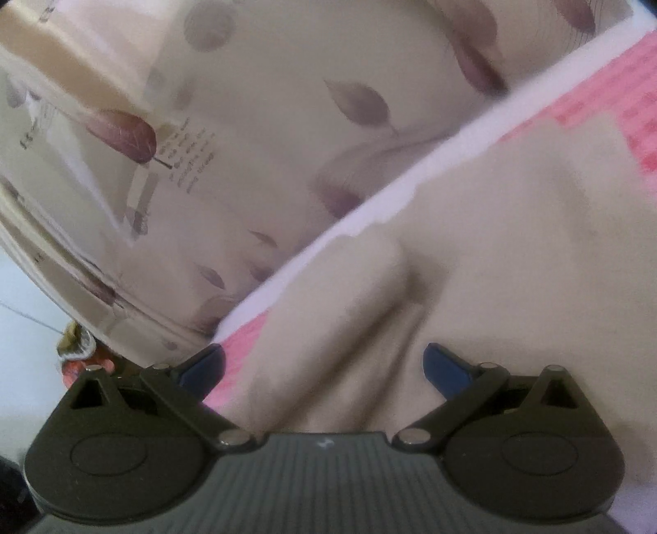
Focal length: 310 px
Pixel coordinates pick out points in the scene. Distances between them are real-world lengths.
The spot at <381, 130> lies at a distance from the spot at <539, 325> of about 0.312 m.
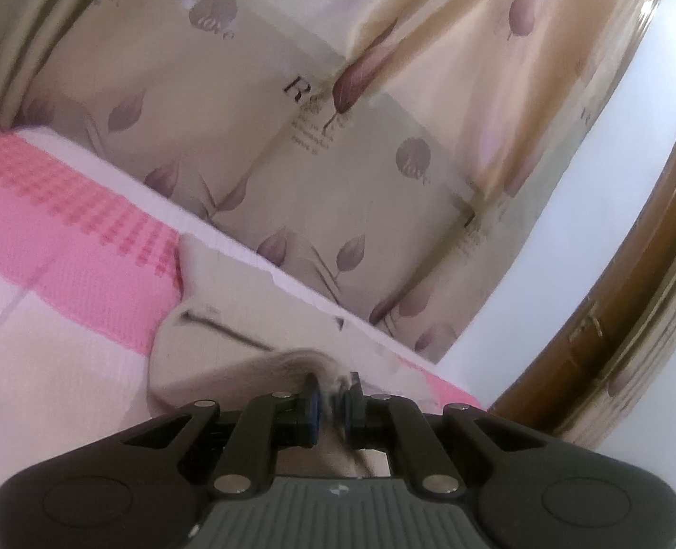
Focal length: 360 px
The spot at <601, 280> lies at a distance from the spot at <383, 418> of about 1.218 m.
